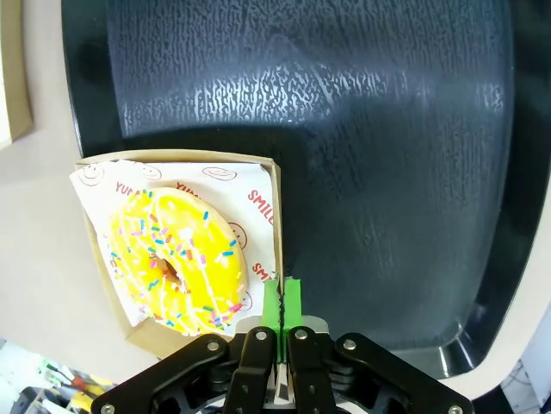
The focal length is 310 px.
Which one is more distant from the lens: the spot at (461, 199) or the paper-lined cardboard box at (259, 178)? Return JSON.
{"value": "spot at (461, 199)"}

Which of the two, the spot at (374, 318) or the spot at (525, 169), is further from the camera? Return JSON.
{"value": "spot at (374, 318)"}

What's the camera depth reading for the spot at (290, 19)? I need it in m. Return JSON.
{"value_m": 0.145}

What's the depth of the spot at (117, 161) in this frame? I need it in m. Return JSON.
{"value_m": 0.158}

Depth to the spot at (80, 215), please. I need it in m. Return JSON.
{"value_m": 0.229}

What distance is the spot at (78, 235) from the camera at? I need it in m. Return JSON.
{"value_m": 0.239}

